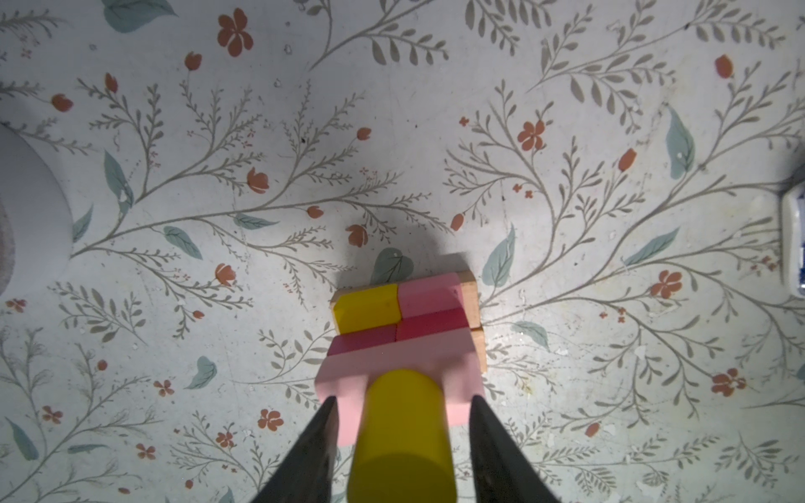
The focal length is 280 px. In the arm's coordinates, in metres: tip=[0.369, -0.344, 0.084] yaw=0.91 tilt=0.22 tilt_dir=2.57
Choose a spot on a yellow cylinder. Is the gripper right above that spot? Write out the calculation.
Yellow cylinder: at (403, 456)
Spot straight below the gripper: (400, 415)
Offset right in the image ≈ 0.002 m
Offset up in the image ≈ 0.008 m (measured in the arm's xy plane; from this camera angle, the point appears below the landing spot)
Image right, in the arm's axes = (cos(yaw), sin(yaw)) = (cos(0.91), sin(0.91)) = (0.614, 0.790)
Image up, in the arm's axes = (-sin(yaw), cos(yaw)) = (-0.790, 0.614)
Move = offset right × image right + offset up × image up = 0.002 × (0.614, 0.790) + 0.008 × (-0.790, 0.614) = (-0.005, 0.006) m
Goal = tip + move = (0.369, -0.344) + (-0.005, 0.006) = (0.364, -0.338) m
Distance to move = √((-0.005)² + 0.006²) = 0.008 m
Lined up (within 0.02 m)? 0.008 < 0.02, so yes
